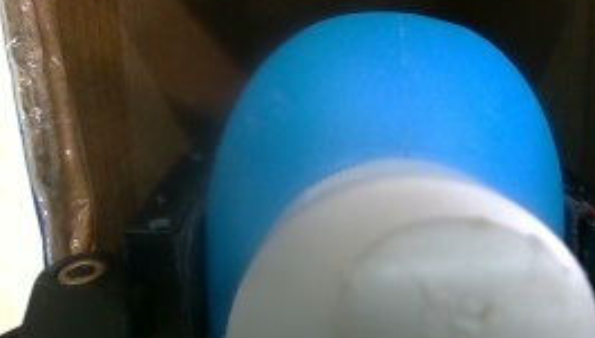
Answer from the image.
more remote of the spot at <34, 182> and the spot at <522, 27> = the spot at <522, 27>
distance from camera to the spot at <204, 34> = 15.2 centimetres
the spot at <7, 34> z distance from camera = 6.8 centimetres
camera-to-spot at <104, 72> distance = 8.7 centimetres
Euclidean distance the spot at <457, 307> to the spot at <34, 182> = 6.1 centimetres
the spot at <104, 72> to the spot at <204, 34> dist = 7.1 centimetres
